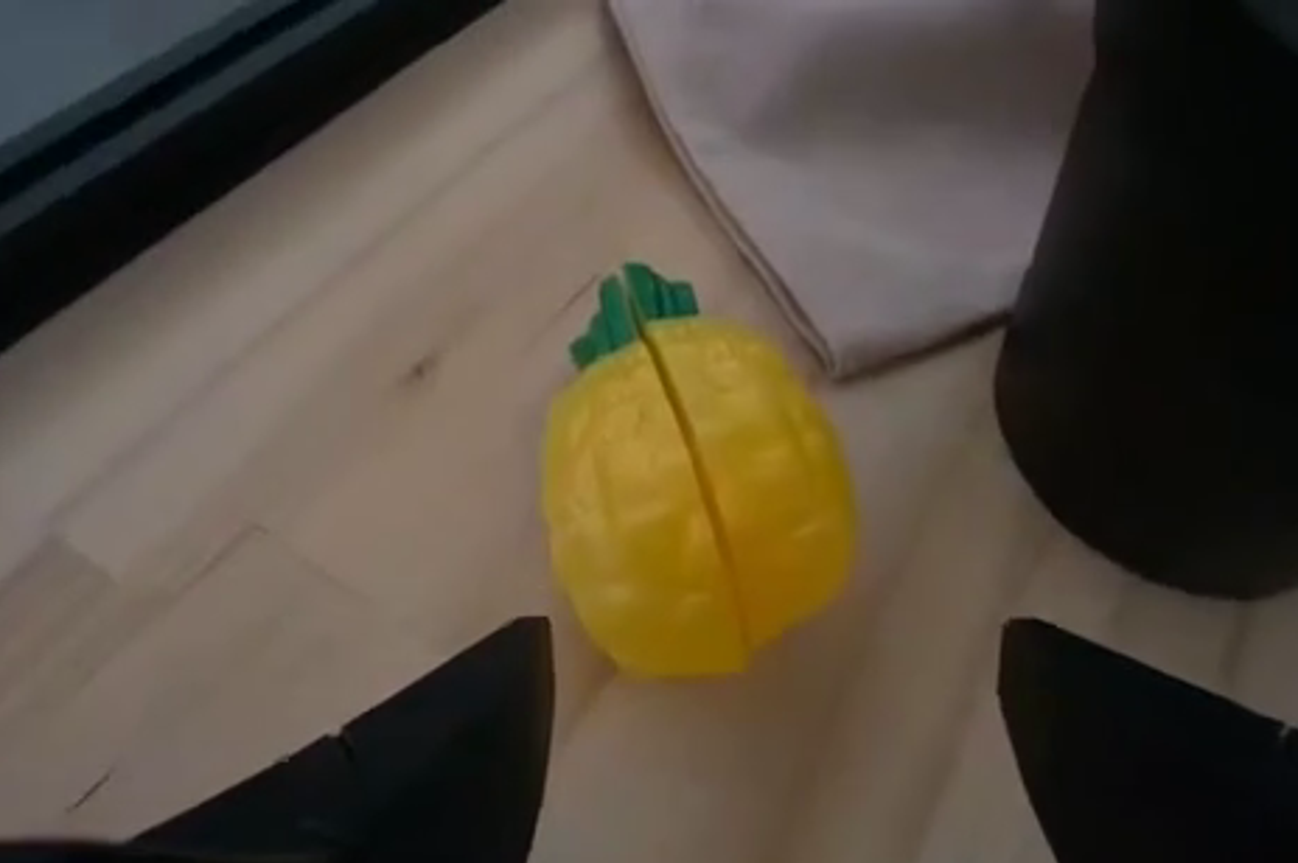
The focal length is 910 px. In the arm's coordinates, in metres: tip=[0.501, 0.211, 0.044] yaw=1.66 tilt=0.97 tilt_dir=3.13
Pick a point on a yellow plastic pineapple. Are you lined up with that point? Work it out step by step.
Yellow plastic pineapple: at (699, 502)
Spot straight below the gripper: (727, 783)
Gap right in the picture ~ -0.011 m
Gap up in the picture ~ 0.023 m
Picture right, in the arm's axes = (cos(yaw), sin(yaw)) = (cos(1.66), sin(1.66)) = (-0.089, 0.996)
Picture up, in the arm's axes = (-sin(yaw), cos(yaw)) = (-0.996, -0.089)
Move = gap right * picture right + gap up * picture up = -0.011 * (-0.089, 0.996) + 0.023 * (-0.996, -0.089) = (-0.022, -0.013) m
New position = tip + move = (0.501, 0.211) + (-0.022, -0.013) = (0.479, 0.198) m
Distance to move = sqrt((-0.022)**2 + (-0.013)**2) = 0.026 m
Lined up (within 0.02 m)? 0.026 >= 0.02, so no
